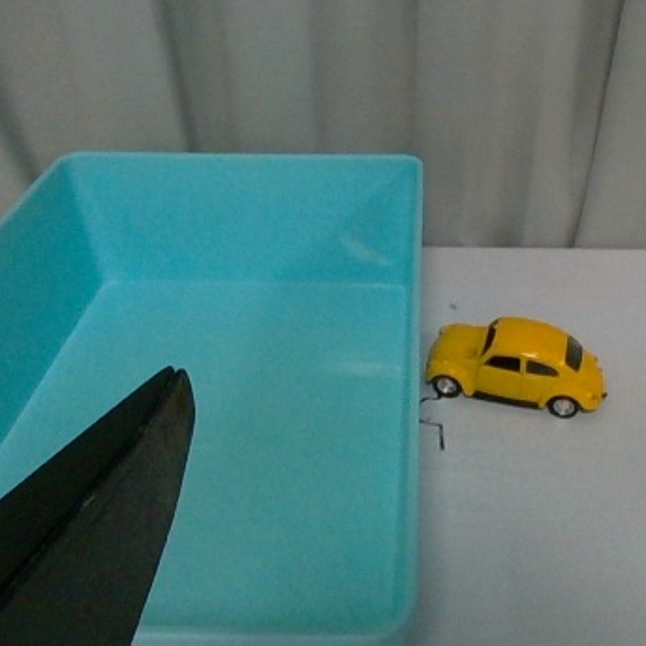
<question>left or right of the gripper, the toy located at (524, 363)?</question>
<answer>right</answer>
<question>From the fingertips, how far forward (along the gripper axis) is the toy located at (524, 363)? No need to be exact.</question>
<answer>25 centimeters</answer>
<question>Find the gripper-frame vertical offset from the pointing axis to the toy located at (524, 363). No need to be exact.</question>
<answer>22 centimeters down</answer>
